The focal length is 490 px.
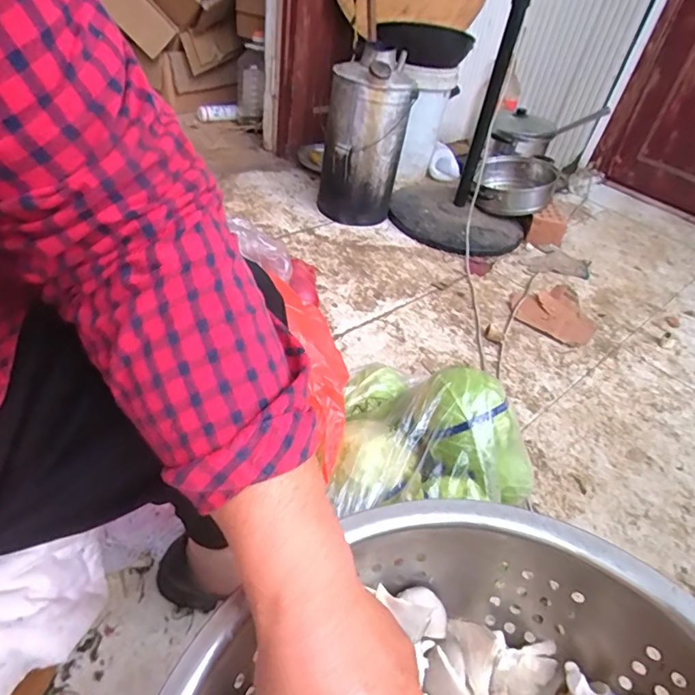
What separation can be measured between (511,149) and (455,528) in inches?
55.82

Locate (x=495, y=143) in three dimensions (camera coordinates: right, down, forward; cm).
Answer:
(44.5, -61.5, 147.7)

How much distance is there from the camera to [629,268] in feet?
4.522

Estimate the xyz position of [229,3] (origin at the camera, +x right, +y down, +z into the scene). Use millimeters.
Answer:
(-380, -1106, 1576)

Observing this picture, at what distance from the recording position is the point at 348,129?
3.859 feet

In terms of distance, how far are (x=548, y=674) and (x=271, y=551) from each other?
253 millimetres

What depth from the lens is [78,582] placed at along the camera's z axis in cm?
44.5

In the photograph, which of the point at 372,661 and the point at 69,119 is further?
the point at 372,661

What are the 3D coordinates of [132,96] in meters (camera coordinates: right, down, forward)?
(-0.094, -0.110, 0.215)

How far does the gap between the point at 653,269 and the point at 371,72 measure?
94.9 centimetres

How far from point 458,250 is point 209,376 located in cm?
117.5

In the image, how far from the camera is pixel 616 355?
3.590ft

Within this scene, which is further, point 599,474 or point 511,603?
point 599,474

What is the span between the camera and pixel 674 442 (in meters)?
0.919

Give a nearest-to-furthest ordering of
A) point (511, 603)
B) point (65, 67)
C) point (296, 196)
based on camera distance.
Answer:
point (65, 67) → point (511, 603) → point (296, 196)

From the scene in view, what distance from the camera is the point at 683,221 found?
1594 millimetres

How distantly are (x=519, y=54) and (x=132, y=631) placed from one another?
187.9 centimetres

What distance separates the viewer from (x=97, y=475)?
351mm

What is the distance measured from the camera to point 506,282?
50.08 inches

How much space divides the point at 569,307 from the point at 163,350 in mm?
1156

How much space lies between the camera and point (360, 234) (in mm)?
1346

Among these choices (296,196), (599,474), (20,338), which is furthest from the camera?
(296,196)

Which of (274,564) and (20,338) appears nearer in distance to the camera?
(274,564)
